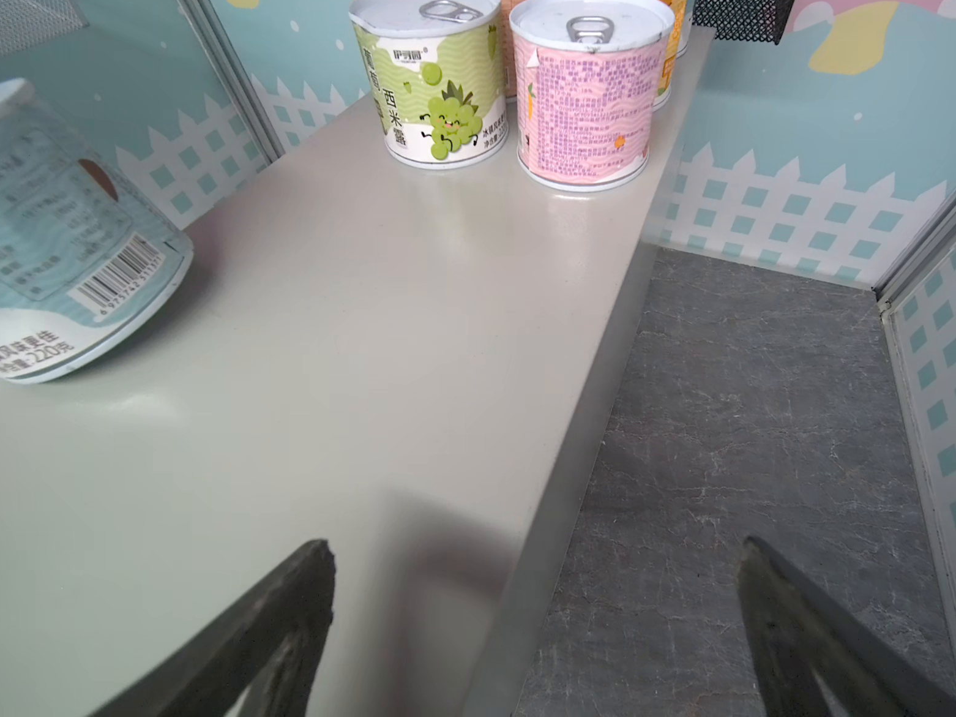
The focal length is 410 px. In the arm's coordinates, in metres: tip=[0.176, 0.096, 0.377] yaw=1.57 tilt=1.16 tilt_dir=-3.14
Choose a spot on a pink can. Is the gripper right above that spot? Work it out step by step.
Pink can: at (591, 37)
Where the gripper would land: (540, 667)
Offset right in the image ≈ 0.029 m
Offset up in the image ≈ 0.185 m
Image right, in the arm's axes = (cos(yaw), sin(yaw)) = (cos(1.57), sin(1.57)) = (0.001, 1.000)
Image up, in the arm's axes = (-sin(yaw), cos(yaw)) = (-1.000, 0.001)
Move = offset right × image right + offset up × image up = 0.029 × (0.001, 1.000) + 0.185 × (-1.000, 0.001) = (-0.185, 0.029) m
New position = tip + move = (0.176, 0.096) + (-0.185, 0.029) = (-0.009, 0.125) m
Distance to move = √((-0.185)² + 0.029²) = 0.187 m
Lined up (within 0.02 m)? 0.187 ≥ 0.02, so no
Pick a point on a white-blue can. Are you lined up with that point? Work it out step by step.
White-blue can: at (73, 259)
Where the gripper would land: (540, 667)
Offset right in the image ≈ -0.145 m
Offset up in the image ≈ 0.082 m
Image right, in the arm's axes = (cos(yaw), sin(yaw)) = (cos(1.57), sin(1.57)) = (0.001, 1.000)
Image up, in the arm's axes = (-sin(yaw), cos(yaw)) = (-1.000, 0.001)
Move = offset right × image right + offset up × image up = -0.145 × (0.001, 1.000) + 0.082 × (-1.000, 0.001) = (-0.082, -0.145) m
New position = tip + move = (0.176, 0.096) + (-0.082, -0.145) = (0.094, -0.049) m
Distance to move = √((-0.082)² + (-0.145)²) = 0.167 m
Lined up (within 0.02 m)? 0.167 ≥ 0.02, so no
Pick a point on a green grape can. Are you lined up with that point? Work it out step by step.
Green grape can: at (428, 26)
Where the gripper would land: (540, 667)
Offset right in the image ≈ -0.045 m
Offset up in the image ≈ 0.207 m
Image right, in the arm's axes = (cos(yaw), sin(yaw)) = (cos(1.57), sin(1.57)) = (0.001, 1.000)
Image up, in the arm's axes = (-sin(yaw), cos(yaw)) = (-1.000, 0.001)
Move = offset right × image right + offset up × image up = -0.045 × (0.001, 1.000) + 0.207 × (-1.000, 0.001) = (-0.207, -0.045) m
New position = tip + move = (0.176, 0.096) + (-0.207, -0.045) = (-0.031, 0.051) m
Distance to move = √((-0.207)² + (-0.045)²) = 0.212 m
Lined up (within 0.02 m)? 0.212 ≥ 0.02, so no
